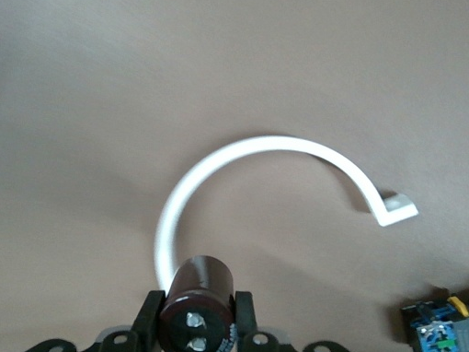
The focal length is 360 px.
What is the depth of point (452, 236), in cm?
25.6
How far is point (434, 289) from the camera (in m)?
0.264
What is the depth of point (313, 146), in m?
0.224
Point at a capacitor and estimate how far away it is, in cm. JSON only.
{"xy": [196, 312], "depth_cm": 13.5}
